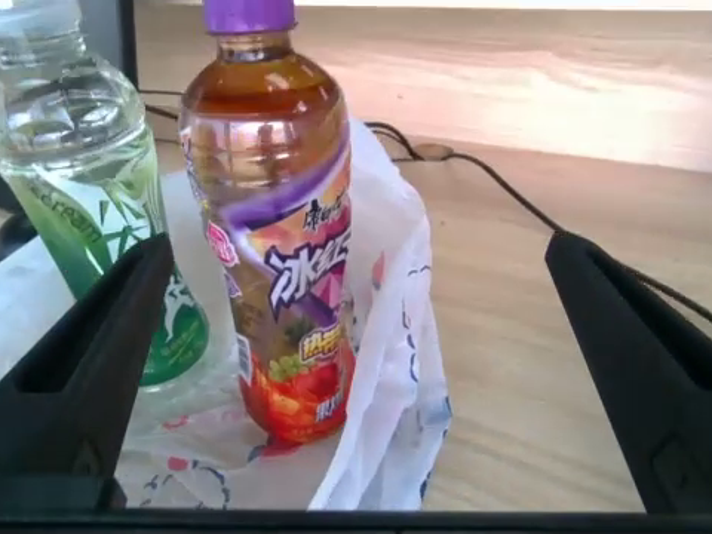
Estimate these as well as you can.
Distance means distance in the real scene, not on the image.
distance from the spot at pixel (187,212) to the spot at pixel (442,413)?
8.2 inches
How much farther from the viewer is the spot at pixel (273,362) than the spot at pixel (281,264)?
1.6 inches
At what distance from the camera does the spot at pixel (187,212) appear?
12.8 inches
